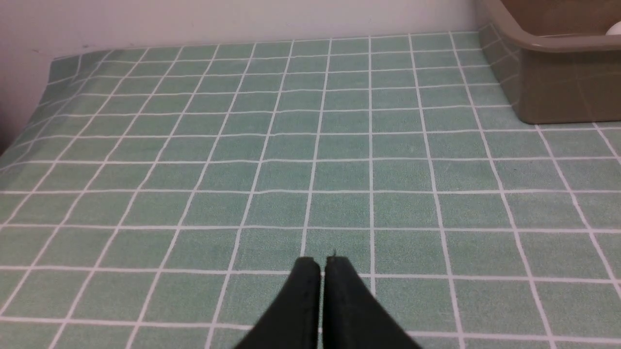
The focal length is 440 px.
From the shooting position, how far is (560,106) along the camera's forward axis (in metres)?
0.364

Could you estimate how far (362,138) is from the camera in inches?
15.41

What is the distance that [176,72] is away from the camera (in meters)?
0.515

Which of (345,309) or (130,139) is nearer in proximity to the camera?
(345,309)

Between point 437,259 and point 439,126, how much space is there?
0.152m

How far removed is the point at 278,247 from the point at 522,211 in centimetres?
17.4

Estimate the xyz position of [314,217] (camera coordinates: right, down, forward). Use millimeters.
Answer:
(1, 28, 323)

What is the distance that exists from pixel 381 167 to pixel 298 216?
0.084 m

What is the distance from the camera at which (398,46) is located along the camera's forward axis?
519 millimetres

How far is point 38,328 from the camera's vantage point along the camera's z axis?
10.65 inches

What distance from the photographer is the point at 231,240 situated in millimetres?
312

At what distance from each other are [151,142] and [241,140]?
8.7 cm

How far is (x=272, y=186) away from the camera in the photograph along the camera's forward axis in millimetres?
352

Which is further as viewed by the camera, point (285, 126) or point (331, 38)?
point (331, 38)

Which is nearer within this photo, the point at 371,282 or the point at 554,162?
the point at 371,282

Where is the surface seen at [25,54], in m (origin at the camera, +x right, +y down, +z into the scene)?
(-0.389, -0.170, 0.595)

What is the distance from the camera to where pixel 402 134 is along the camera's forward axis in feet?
1.280

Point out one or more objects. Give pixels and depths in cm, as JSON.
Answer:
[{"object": "box", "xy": [558, 83], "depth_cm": 34.4}]
